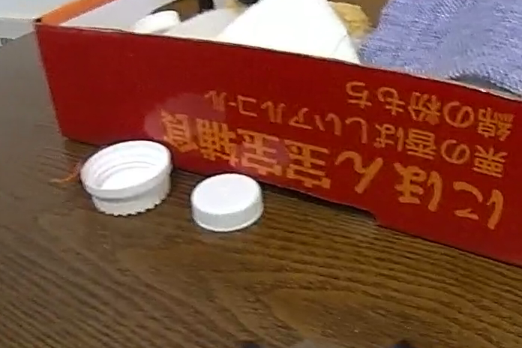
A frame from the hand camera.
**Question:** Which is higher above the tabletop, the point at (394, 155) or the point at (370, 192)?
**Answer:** The point at (394, 155).

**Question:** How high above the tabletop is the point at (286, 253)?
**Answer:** About 0.0 inches.

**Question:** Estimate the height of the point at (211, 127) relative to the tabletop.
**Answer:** About 1.3 inches.

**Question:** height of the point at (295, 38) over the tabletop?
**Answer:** About 2.0 inches.

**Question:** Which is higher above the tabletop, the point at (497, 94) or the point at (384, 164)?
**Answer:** The point at (497, 94).

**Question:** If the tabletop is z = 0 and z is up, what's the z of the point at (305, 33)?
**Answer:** About 2.1 inches.

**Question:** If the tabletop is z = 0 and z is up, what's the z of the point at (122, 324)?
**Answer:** About 0.0 inches.

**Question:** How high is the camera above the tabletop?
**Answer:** About 5.7 inches.

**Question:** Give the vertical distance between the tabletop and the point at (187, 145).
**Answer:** About 0.7 inches.

